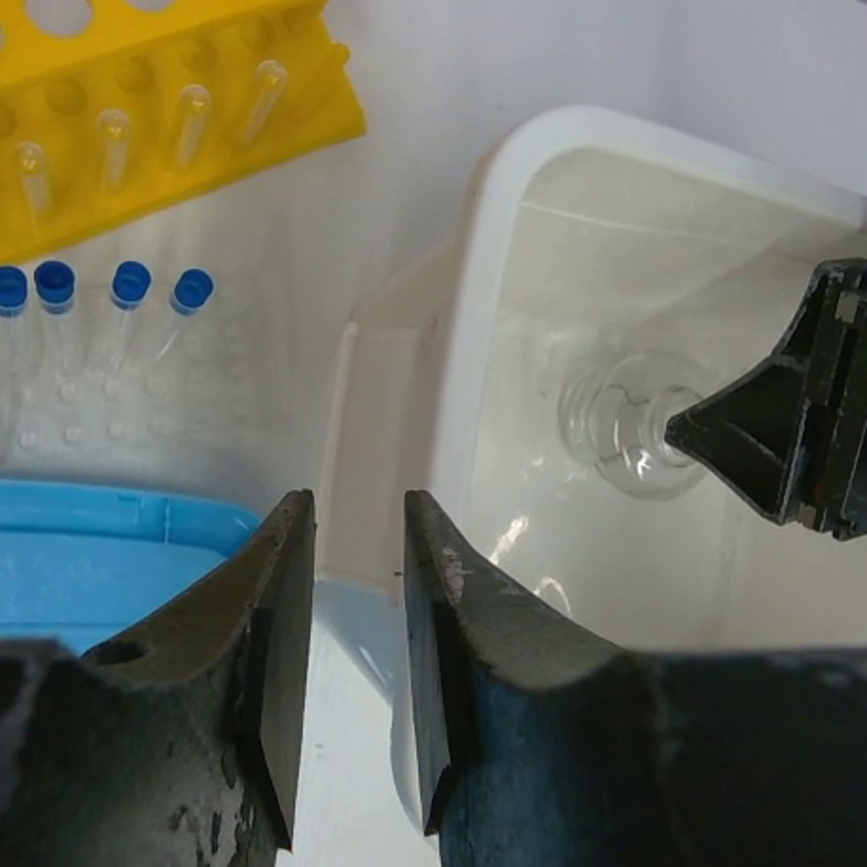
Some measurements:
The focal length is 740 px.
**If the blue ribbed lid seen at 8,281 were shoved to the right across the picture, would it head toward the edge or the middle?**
The middle.

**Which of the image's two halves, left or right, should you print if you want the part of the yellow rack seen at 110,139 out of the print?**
Right.

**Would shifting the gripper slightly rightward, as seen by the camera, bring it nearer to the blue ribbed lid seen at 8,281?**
No.

